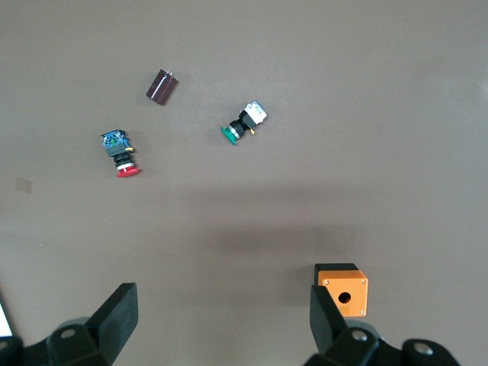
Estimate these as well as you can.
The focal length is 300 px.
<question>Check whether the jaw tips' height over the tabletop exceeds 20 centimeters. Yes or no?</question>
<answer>yes</answer>
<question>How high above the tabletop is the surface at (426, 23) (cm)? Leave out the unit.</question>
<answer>0.0</answer>
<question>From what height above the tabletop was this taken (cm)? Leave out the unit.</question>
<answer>52.7</answer>
